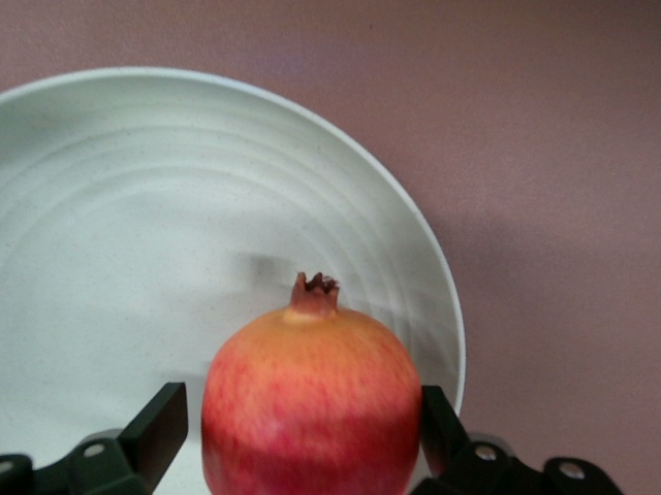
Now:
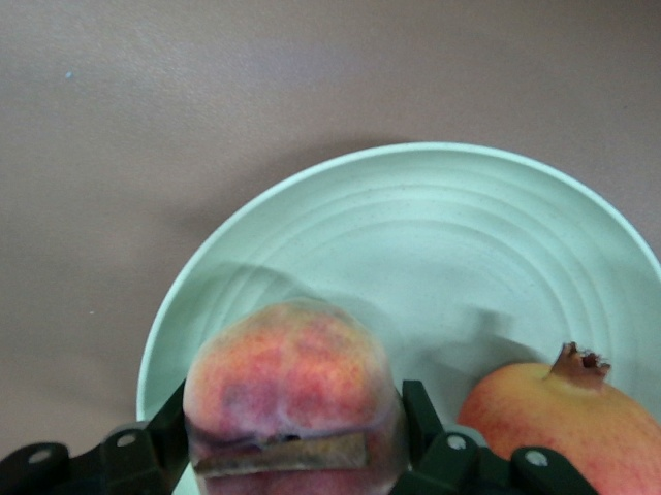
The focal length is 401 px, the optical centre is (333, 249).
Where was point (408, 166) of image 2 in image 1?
[114, 104]
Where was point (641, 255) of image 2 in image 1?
[381, 174]
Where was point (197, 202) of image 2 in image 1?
out of view
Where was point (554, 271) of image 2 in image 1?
[320, 209]
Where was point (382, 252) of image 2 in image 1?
[129, 206]
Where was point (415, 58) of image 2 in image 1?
out of view
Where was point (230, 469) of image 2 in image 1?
out of view
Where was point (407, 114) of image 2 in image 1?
[134, 57]
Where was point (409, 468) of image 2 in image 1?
on the gripper
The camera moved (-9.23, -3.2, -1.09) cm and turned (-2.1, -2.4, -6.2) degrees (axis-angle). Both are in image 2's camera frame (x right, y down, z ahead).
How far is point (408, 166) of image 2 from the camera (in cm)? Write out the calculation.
In image 1: (114, 104)
Lens distortion: small
With the camera's turn undone = (114, 104) rotated by (2.1, 2.4, 6.2) degrees = (150, 68)
Shift in x = 150 − 408 = -258 px
Pixels from centre = 150 − 333 = -183 px
Depth = (focal length × move right − pixels from centre × move ahead) / shift = (401 × (-9.23) − (-183) × (-1.09)) / (-258) = (-3701.23 − 199.47) / (-258) = -3900.7 / (-258) = 15.1 cm
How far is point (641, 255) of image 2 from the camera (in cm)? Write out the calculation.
In image 1: (381, 174)
Lens distortion: small
With the camera's turn undone = (381, 174) rotated by (2.1, 2.4, 6.2) degrees = (407, 165)
Shift in x = 407 − 641 = -234 px
Pixels from centre = 407 − 333 = 74 px
Depth = (focal length × move right − pixels from centre × move ahead) / shift = (401 × (-9.23) − 74 × (-1.09)) / (-234) = (-3701.23 − (-80.66)) / (-234) = -3620.57 / (-234) = 15.5 cm
